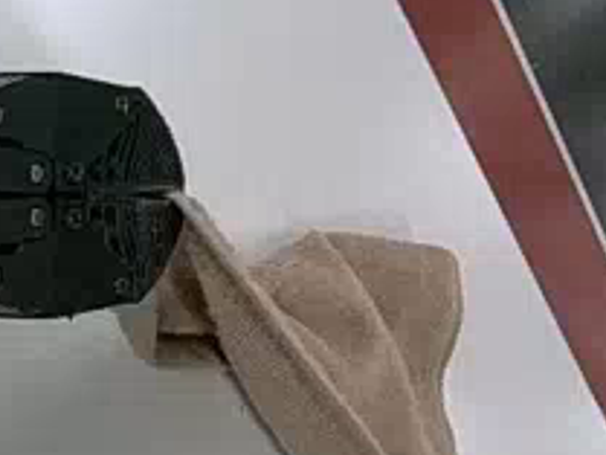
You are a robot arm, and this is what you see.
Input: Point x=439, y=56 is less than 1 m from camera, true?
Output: no
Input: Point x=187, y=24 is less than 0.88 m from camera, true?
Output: yes
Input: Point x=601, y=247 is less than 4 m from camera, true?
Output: yes
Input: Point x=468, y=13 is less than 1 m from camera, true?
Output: no
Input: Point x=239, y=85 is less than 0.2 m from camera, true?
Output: no
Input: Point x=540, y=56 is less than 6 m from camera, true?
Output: yes
